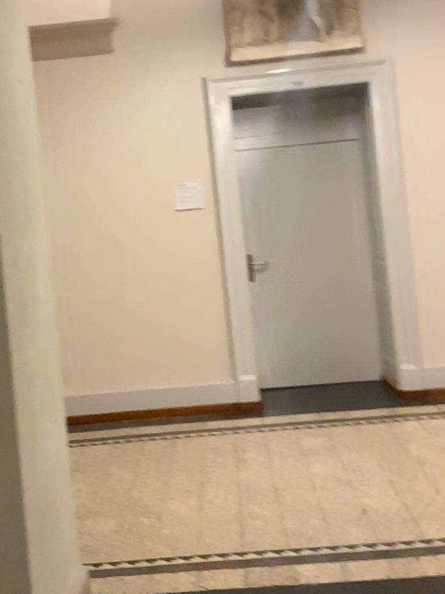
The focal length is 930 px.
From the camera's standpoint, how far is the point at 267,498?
15.8 feet

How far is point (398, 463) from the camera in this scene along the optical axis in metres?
5.17

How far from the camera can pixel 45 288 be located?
328cm

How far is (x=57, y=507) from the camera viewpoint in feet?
10.0

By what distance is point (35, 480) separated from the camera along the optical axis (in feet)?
9.90

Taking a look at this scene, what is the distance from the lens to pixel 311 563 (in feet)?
13.4
